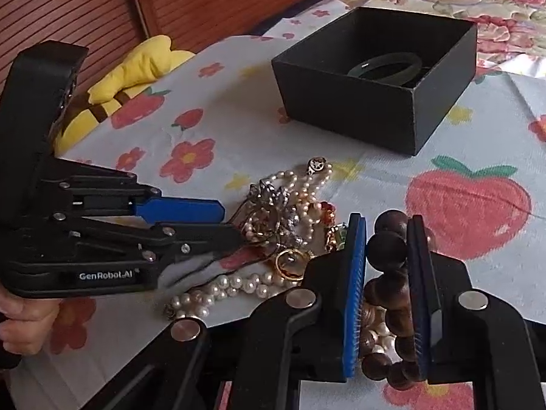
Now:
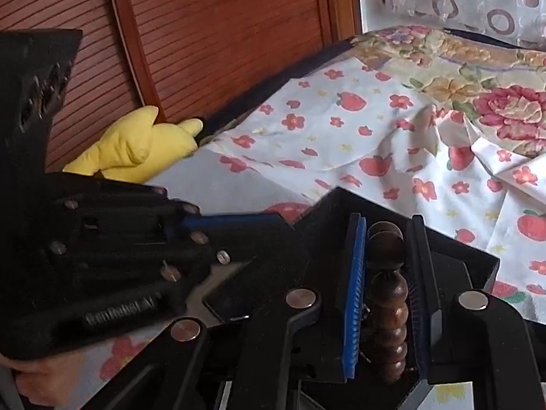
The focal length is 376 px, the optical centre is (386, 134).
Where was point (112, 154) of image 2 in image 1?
[136, 71]
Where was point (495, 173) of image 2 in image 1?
hidden
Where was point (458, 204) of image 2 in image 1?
hidden
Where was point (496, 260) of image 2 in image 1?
[472, 23]
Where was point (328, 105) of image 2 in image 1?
hidden
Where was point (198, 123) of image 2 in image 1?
hidden
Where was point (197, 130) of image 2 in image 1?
hidden
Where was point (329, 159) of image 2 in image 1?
hidden
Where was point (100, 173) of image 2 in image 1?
[122, 93]
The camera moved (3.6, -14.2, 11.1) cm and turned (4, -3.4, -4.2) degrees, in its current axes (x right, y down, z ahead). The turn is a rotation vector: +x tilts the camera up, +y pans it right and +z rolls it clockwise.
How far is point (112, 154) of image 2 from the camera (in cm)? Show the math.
In image 1: (136, 71)
Lens distortion: too large to triangulate
Estimated depth ≈ 50.9 cm
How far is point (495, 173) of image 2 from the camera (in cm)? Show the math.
In image 1: hidden, so can't triangulate
Estimated depth ≈ 74.5 cm
